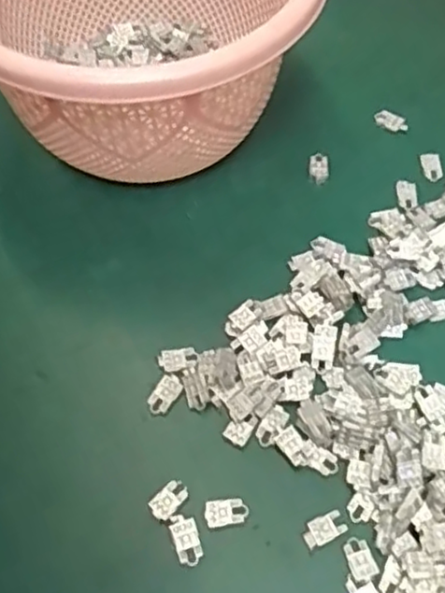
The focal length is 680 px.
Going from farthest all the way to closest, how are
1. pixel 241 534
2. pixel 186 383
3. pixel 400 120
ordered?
pixel 400 120, pixel 186 383, pixel 241 534

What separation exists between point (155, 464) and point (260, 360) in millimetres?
54

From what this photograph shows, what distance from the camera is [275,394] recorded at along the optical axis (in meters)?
0.249

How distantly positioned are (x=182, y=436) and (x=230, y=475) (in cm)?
2.2

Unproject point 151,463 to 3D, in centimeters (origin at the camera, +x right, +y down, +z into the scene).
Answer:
(-2.4, 5.9, 24.0)

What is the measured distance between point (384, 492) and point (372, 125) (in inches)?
6.94

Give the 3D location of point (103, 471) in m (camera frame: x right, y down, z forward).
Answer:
(-0.041, 0.061, 0.239)

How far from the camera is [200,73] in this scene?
0.708 ft

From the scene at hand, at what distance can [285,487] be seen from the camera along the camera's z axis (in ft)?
0.774

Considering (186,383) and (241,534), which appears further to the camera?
(186,383)

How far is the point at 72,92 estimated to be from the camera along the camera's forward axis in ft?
0.706

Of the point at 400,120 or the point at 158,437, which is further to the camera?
the point at 400,120

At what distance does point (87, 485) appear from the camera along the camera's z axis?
23.5 cm

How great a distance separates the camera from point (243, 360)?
0.840 feet

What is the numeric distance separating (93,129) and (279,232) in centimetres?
8.7

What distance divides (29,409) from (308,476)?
0.340 ft

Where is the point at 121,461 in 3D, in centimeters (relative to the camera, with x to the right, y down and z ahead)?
(-3.5, 5.8, 24.1)

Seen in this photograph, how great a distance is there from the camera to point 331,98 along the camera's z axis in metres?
0.327

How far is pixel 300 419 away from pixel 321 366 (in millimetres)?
23

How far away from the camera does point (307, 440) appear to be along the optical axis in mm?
241

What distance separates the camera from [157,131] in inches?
9.82

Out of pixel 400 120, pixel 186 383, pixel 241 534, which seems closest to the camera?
pixel 241 534
